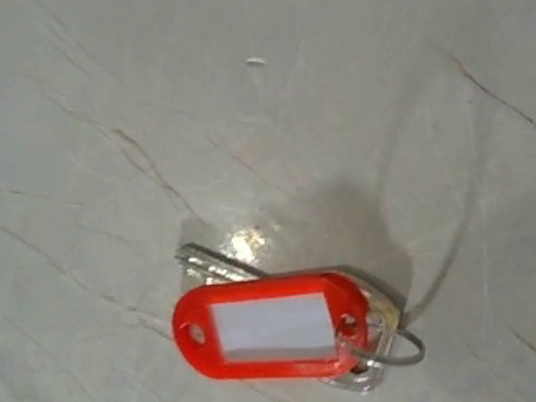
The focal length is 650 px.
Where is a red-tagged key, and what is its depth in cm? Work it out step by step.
Location: (290, 326)
Edges: (269, 279), (271, 377)
Size in pixels = sqrt((271 - 269)^2 + (377 - 279)^2) = 98 px
Actual size: about 2.2 cm
Distance from the camera = focal length * actual size / size in pixels = 650 * 2.2 / 98 = 14.6 cm
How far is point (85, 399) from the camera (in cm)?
17.1
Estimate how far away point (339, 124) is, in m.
0.128
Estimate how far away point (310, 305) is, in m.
0.137
